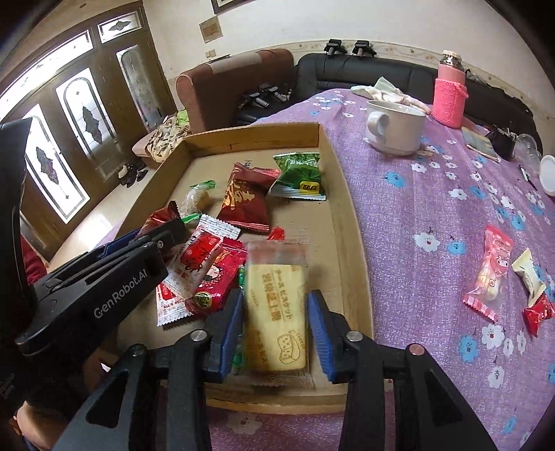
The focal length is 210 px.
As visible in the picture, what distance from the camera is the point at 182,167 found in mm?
279

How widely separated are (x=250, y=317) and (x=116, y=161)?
3114 millimetres

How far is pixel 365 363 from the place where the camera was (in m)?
0.06

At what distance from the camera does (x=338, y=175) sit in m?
0.18

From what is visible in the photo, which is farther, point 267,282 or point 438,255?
point 438,255

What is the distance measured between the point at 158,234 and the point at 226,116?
4.290 ft

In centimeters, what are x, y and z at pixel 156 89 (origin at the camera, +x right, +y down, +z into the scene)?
(-168.1, -214.5, 214.0)

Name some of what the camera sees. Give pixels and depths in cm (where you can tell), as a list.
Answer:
- pale cheese cracker packet (275,312): 11.3 cm
- green packet (298,173): 19.8 cm
- white mug (395,128): 20.4 cm
- pink bottle (449,93)
- dark red bag (246,201): 18.1 cm

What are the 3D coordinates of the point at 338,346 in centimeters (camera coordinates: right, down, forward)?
(2.5, 4.1, 7.2)

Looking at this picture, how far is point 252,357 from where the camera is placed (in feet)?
0.34

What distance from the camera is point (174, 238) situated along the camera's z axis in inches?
5.76

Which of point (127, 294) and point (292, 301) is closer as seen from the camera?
point (127, 294)

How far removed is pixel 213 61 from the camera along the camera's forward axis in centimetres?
90.7

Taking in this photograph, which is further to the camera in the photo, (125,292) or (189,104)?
(189,104)

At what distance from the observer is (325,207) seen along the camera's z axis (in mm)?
199

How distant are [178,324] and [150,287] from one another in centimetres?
7.6

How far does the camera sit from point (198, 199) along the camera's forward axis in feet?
0.66

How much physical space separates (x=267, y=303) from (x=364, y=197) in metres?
0.15
